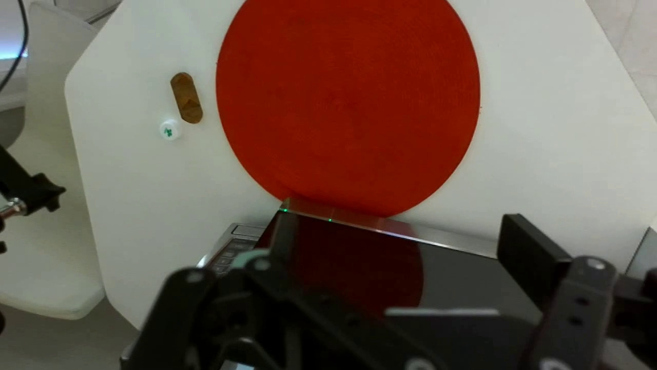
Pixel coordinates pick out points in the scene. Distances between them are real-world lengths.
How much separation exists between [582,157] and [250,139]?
0.468 metres

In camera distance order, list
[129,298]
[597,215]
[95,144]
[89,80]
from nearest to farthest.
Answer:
[597,215] → [89,80] → [95,144] → [129,298]

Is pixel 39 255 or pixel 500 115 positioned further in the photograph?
pixel 39 255

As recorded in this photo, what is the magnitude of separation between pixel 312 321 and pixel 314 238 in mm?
444

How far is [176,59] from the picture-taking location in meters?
0.555

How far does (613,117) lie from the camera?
1.563 ft

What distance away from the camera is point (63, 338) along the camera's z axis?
97.2 centimetres

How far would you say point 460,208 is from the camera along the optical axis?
561mm

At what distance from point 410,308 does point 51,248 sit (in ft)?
2.683

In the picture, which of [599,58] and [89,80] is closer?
[599,58]

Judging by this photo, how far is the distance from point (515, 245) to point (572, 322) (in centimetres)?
6.8

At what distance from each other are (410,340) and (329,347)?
0.018 meters

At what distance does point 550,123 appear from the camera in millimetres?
492

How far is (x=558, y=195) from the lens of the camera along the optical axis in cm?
52.7

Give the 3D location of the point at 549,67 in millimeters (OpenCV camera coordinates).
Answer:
(272, -148, 466)

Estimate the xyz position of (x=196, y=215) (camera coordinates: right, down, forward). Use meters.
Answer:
(-0.235, 0.050, 0.662)

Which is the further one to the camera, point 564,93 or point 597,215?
point 597,215

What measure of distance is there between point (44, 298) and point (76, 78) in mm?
456

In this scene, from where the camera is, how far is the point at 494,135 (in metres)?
0.511

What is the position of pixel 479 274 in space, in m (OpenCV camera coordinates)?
(0.193, 0.113, 0.487)

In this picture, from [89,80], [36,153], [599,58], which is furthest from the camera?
[36,153]

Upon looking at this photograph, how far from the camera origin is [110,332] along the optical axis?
99.0cm

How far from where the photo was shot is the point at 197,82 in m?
0.564
